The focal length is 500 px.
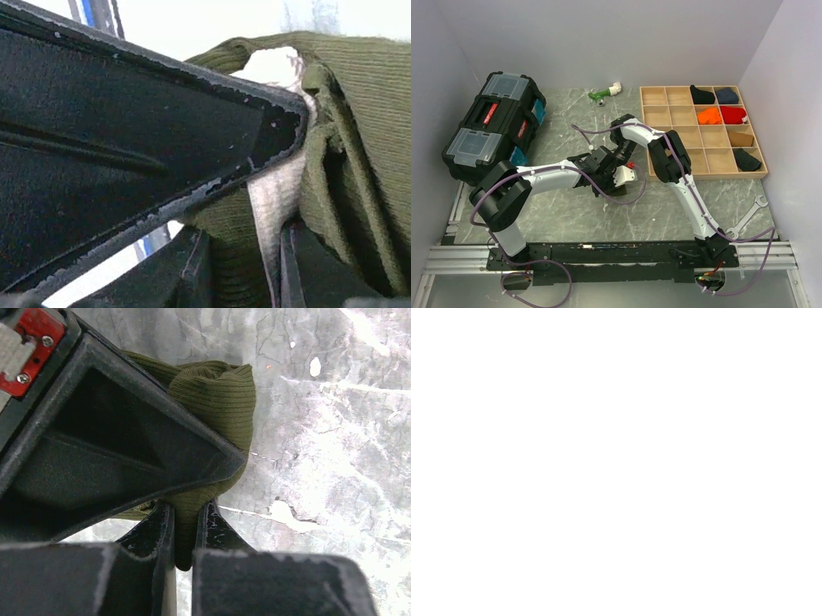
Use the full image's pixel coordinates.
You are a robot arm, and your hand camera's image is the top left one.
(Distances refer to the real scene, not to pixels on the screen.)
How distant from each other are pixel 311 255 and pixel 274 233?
1.02 inches

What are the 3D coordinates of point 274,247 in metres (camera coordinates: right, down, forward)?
(0.018, 0.024, 0.124)

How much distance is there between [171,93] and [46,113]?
0.026 meters

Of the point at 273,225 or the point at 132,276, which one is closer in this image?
the point at 132,276

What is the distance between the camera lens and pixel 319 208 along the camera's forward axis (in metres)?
0.117

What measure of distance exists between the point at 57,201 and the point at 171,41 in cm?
12.7

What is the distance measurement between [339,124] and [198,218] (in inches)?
1.63

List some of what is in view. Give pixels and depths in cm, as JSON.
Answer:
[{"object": "cream waistband", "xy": [275, 189], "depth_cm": 12.3}]

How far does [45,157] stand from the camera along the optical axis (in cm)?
10.7

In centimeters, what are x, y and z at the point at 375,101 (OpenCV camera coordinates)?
(3.4, -1.1, 9.6)

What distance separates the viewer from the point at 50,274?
107 mm

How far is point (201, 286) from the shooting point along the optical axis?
0.094m

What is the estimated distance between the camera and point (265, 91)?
0.119m

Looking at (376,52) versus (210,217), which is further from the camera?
(210,217)

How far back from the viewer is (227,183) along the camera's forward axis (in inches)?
4.66

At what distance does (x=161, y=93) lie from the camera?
11.3cm

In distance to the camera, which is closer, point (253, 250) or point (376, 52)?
point (376, 52)

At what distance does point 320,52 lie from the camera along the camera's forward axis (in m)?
0.115
